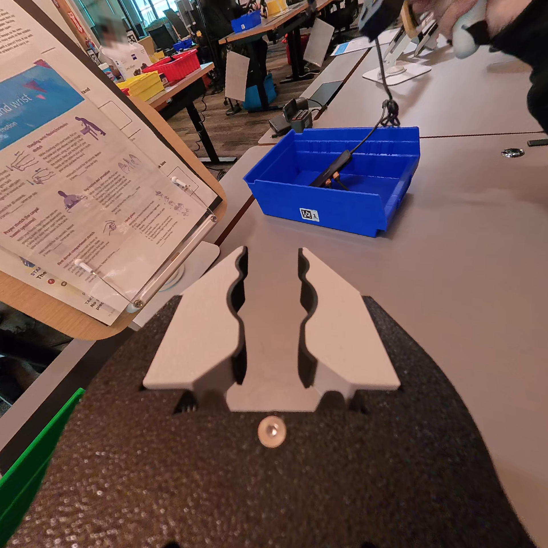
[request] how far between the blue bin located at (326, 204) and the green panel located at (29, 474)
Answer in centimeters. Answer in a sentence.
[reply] In the real scene, the blue bin located at (326, 204) and the green panel located at (29, 474) are separated by 53.0 cm, point to point.
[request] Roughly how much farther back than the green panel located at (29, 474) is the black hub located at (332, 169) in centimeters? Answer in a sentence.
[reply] The distance from the camera to the black hub located at (332, 169) minus the distance to the green panel located at (29, 474) comes out to 24.6 cm.
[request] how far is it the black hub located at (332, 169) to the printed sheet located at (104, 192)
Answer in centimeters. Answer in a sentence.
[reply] From the black hub located at (332, 169) to the printed sheet located at (104, 192) it is 42.2 cm.
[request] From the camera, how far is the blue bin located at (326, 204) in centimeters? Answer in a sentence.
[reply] The distance between the camera and the blue bin located at (326, 204) comes out to 42.0 cm.
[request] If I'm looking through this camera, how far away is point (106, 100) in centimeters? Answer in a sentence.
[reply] The camera sees point (106, 100) at a depth of 34.3 cm.
